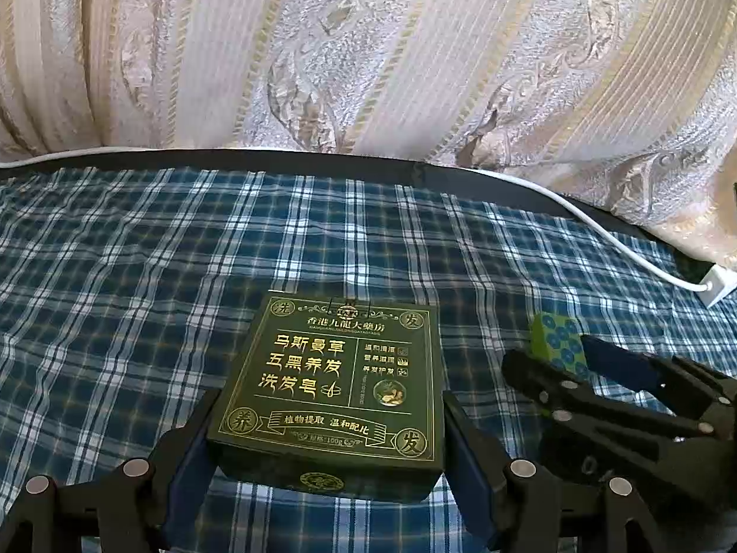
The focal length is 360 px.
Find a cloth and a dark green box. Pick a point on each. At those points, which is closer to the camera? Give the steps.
Cloth: at (43, 323), depth ≈ 15.9 cm
Dark green box: at (331, 398), depth ≈ 10.1 cm
Comparison: 10.1 < 15.9
Closer: dark green box
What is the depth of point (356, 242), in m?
0.223
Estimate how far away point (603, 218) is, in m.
0.286
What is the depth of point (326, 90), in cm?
25.0
